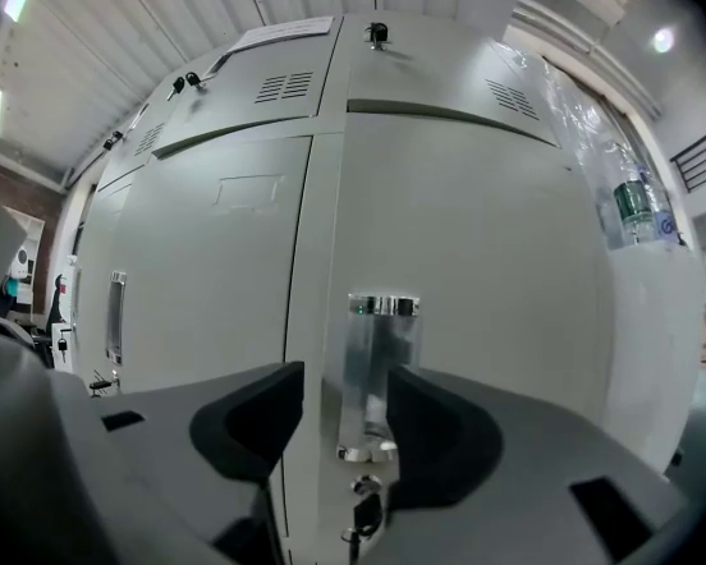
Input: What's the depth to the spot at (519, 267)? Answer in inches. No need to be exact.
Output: ~5 inches
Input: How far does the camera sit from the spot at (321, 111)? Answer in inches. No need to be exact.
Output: ~6 inches
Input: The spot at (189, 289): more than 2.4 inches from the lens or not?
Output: yes
